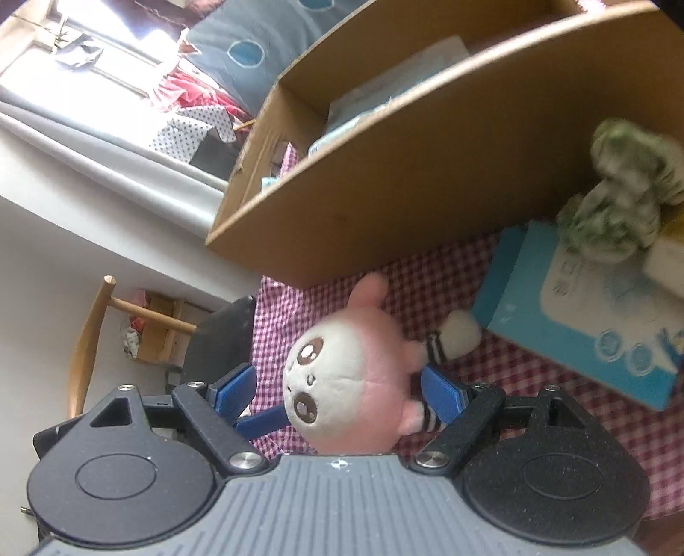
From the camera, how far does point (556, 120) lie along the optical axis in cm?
10.5

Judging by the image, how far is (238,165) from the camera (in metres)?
0.308

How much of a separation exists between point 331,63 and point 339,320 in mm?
364

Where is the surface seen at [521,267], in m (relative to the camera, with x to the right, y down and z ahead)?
(0.100, -0.014, 0.157)

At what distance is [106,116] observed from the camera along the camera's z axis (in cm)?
146.5

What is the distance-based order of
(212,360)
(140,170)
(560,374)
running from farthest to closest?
(140,170) > (212,360) > (560,374)

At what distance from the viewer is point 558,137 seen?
11.4 cm

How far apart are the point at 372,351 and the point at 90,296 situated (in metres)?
1.649

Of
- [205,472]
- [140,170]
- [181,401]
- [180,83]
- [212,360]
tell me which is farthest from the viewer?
[180,83]

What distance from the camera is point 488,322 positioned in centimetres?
16.7

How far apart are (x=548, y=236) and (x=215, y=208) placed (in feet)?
3.986

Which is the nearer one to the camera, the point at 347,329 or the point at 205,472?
the point at 205,472

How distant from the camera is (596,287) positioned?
0.385ft

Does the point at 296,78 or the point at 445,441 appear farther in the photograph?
the point at 296,78

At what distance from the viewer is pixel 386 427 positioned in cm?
14.5

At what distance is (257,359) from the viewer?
13.87 inches

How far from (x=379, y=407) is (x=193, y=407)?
0.091 m

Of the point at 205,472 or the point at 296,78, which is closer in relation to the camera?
the point at 205,472

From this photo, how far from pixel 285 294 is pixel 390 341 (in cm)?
22.9

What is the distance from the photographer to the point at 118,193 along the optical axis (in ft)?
3.065

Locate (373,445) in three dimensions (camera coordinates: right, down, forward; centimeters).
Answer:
(1.6, 7.4, 14.2)

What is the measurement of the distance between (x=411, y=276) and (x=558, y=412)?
0.562ft

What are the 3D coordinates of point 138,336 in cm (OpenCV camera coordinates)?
(-87.0, 19.0, 117.4)
